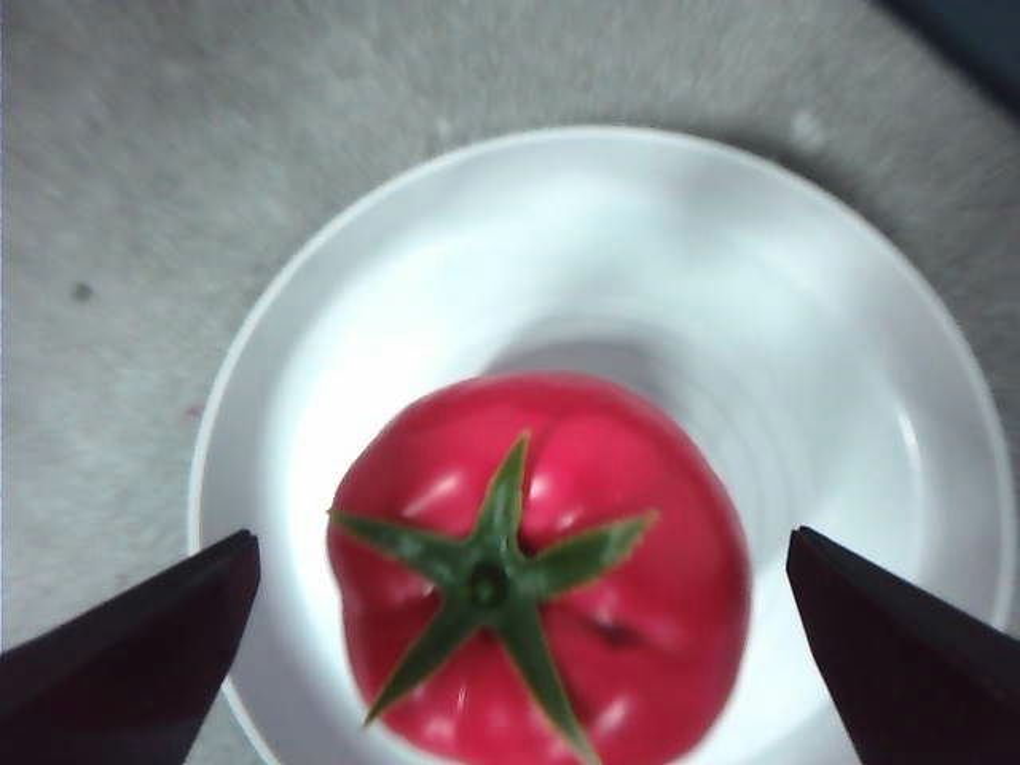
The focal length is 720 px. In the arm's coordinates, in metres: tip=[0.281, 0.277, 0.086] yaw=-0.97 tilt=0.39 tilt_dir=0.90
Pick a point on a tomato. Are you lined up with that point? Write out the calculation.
Tomato: at (643, 625)
Spot straight below the gripper: (528, 553)
Offset right in the picture: about 0.019 m
Offset up in the picture: about -0.008 m
Picture right, in the arm's axes = (cos(yaw), sin(yaw)) = (cos(-0.97), sin(-0.97)) = (0.565, -0.825)
Picture up, in the arm's axes = (-sin(yaw), cos(yaw)) = (0.825, 0.565)
Move = offset right * picture right + offset up * picture up = 0.019 * (0.565, -0.825) + (-0.008) * (0.825, 0.565) = (0.004, -0.020) m
New position = tip + move = (0.281, 0.277) + (0.004, -0.020) = (0.285, 0.257) m
Length of the move = sqrt(0.004^2 + (-0.020)^2) = 0.02040 m
Lined up (within 0.02 m)? 0.02040 >= 0.02, so no
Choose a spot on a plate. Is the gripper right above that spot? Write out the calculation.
Plate: at (663, 263)
Spot straight below the gripper: (528, 553)
Offset right in the picture: about 0.026 m
Offset up in the picture: about 0.059 m
Picture right, in the arm's axes = (cos(yaw), sin(yaw)) = (cos(-0.97), sin(-0.97)) = (0.565, -0.825)
Picture up, in the arm's axes = (-sin(yaw), cos(yaw)) = (0.825, 0.565)
Move = offset right * picture right + offset up * picture up = 0.026 * (0.565, -0.825) + 0.059 * (0.825, 0.565) = (0.063, 0.012) m
New position = tip + move = (0.281, 0.277) + (0.063, 0.012) = (0.344, 0.289) m
Length of the move = sqrt(0.063^2 + 0.012^2) = 0.064 m
Lined up (within 0.02 m)? 0.064 >= 0.02, so no
